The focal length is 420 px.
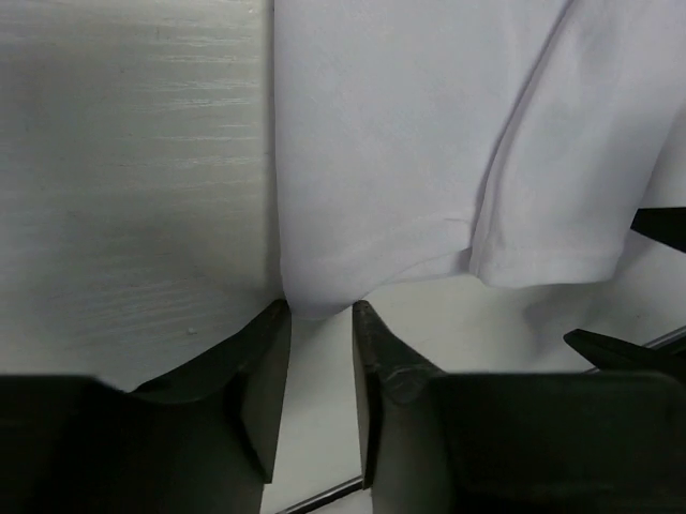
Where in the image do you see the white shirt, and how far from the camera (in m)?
[407,139], 0.137 m

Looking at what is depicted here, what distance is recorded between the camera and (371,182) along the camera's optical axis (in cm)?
13.8

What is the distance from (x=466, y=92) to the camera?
13.8 centimetres

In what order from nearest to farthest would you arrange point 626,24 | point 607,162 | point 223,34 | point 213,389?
1. point 213,389
2. point 223,34
3. point 626,24
4. point 607,162

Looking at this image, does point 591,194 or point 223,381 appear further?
point 591,194

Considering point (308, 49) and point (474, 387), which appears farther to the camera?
point (308, 49)

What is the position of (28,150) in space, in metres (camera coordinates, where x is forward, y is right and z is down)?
(0.092, -0.068, -0.025)

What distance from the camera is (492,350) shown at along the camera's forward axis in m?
0.236

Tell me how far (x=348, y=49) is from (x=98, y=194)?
7.5 cm

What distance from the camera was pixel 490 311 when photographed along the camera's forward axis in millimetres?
215

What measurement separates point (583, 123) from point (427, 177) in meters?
0.076

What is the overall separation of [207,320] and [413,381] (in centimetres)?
8.2

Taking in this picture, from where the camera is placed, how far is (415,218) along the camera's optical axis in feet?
0.512

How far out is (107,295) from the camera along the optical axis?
4.61 inches

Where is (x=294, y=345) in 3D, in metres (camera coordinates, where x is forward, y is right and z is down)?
(0.162, -0.016, 0.032)

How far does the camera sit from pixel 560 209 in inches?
7.37

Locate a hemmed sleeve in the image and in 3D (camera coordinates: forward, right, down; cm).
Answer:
[568,203], at (18.8, 10.5, -2.6)

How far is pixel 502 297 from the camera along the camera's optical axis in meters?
0.213

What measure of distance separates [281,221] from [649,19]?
16.4 centimetres
